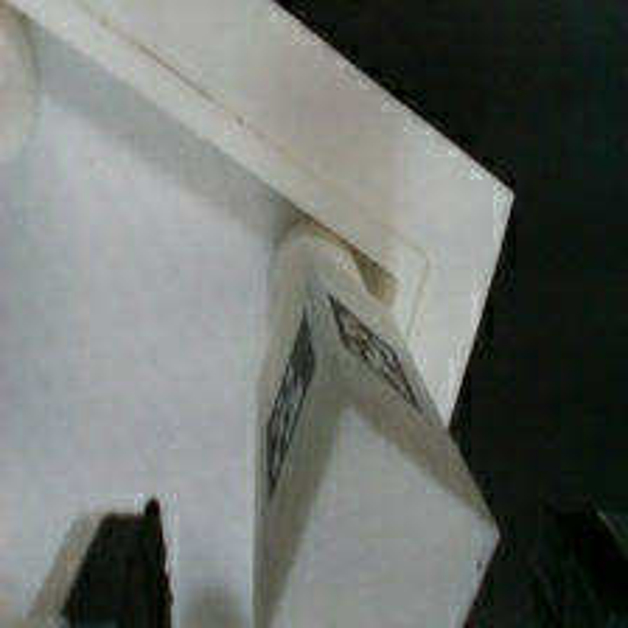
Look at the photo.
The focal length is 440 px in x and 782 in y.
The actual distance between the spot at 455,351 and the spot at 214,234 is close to 0.086 meters.
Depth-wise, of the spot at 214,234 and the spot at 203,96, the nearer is the spot at 203,96.
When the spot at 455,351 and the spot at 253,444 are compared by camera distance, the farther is the spot at 253,444.
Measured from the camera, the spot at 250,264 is 0.162 meters away.
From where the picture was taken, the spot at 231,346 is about 0.166 meters away.
